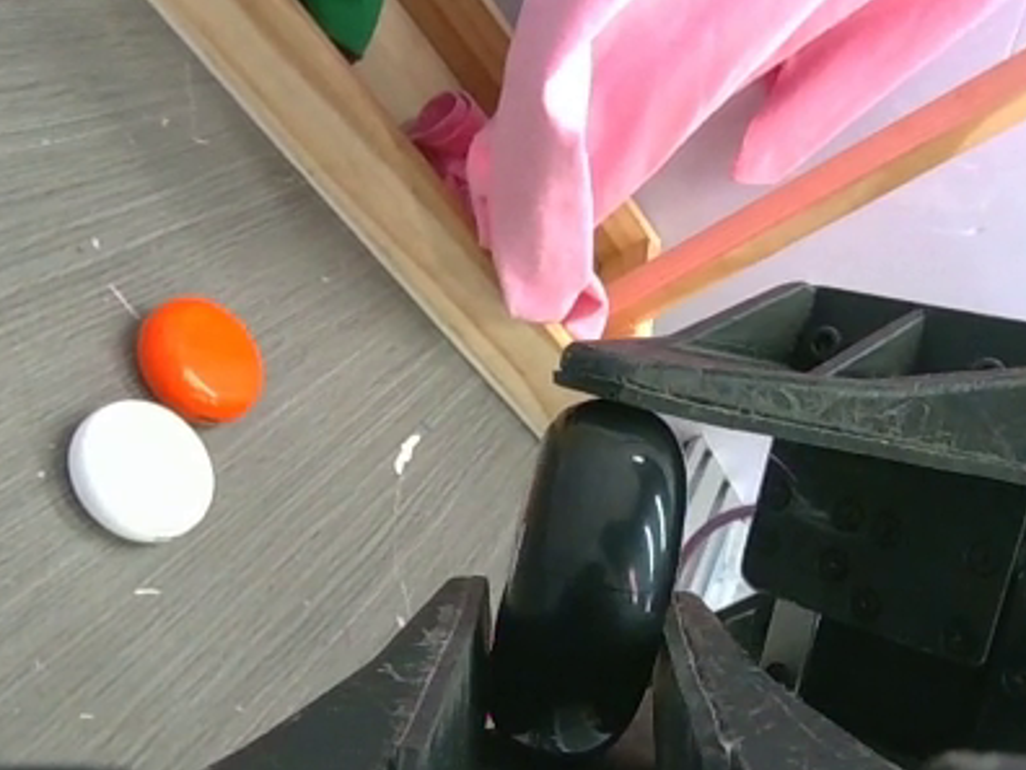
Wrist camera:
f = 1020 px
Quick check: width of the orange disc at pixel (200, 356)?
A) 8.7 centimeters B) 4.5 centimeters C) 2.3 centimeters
B

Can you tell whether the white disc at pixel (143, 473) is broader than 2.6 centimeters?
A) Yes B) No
A

